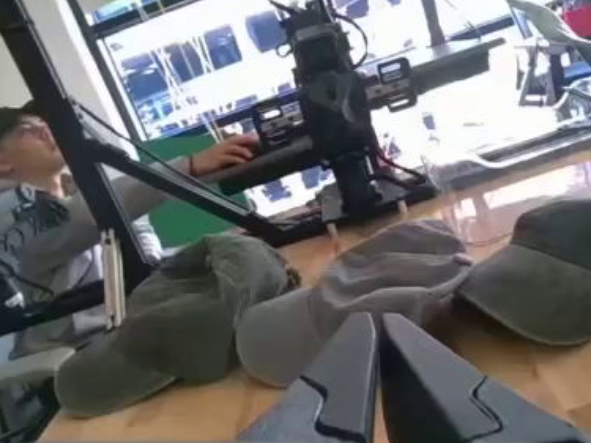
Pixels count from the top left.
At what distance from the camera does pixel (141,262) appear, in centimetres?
80.1 centimetres.
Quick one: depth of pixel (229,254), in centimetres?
53.9 centimetres.
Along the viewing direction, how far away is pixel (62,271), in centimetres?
91.4 centimetres.
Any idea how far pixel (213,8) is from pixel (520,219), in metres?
3.595 metres.
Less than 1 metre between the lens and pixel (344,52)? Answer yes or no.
Yes.
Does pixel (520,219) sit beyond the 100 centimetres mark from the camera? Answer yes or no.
No.
